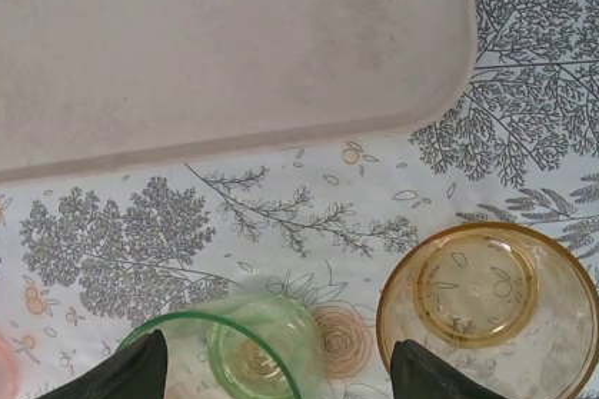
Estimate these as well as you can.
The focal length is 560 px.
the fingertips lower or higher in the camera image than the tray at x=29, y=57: lower
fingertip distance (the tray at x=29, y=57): 24.5 cm
